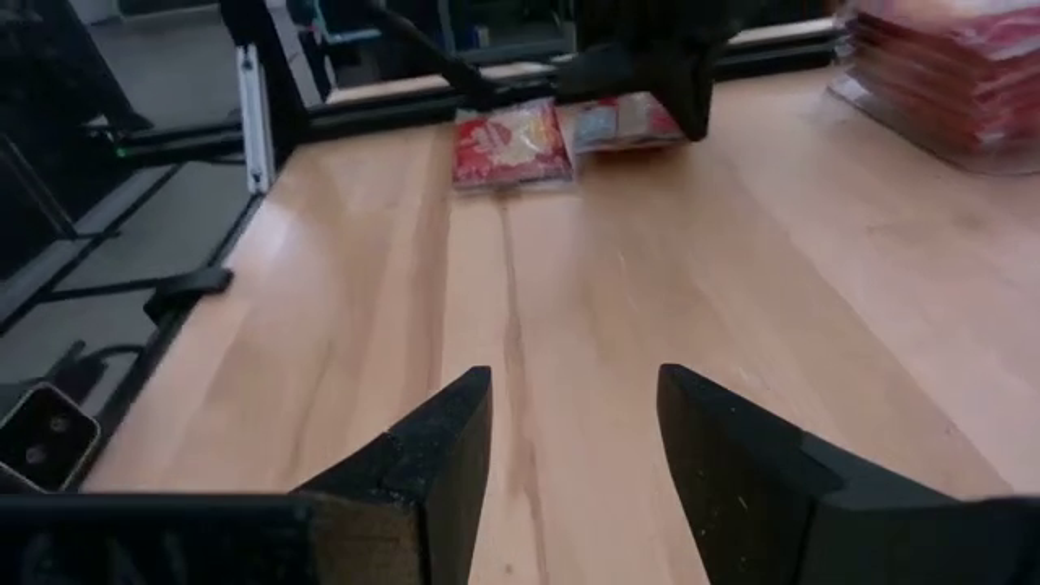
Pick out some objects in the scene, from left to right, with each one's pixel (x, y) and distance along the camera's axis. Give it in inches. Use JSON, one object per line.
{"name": "black power outlet", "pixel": [46, 437], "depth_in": 10.0}
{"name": "red plastic packet", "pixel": [522, 143], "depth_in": 18.9}
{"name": "stack of red packets", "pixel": [959, 78], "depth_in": 14.5}

